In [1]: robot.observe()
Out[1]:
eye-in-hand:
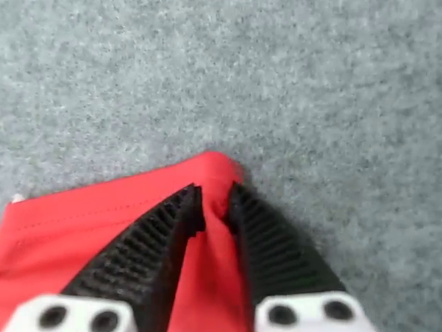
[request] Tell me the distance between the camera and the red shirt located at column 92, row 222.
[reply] 137 millimeters.
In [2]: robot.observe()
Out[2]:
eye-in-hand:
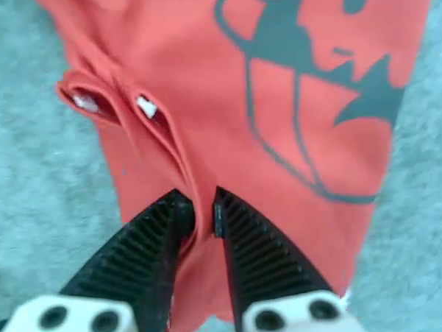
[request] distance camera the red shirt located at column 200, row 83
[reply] 146 millimeters.
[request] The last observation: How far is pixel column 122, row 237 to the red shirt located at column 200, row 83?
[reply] 76 millimeters.
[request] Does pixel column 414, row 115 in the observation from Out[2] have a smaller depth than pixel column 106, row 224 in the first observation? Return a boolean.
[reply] False
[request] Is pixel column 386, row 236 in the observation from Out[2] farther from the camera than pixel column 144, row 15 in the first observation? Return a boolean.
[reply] True
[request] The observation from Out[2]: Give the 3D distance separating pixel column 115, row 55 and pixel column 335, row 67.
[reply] 94 millimeters.
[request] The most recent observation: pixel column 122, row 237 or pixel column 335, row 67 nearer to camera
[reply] Pixel column 122, row 237.
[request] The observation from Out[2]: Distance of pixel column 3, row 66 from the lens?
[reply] 145 millimeters.
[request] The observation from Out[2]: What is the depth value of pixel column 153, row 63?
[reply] 139 millimeters.
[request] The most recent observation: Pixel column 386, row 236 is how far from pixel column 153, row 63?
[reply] 157 millimeters.
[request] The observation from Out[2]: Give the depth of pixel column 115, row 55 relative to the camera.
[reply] 138 millimeters.
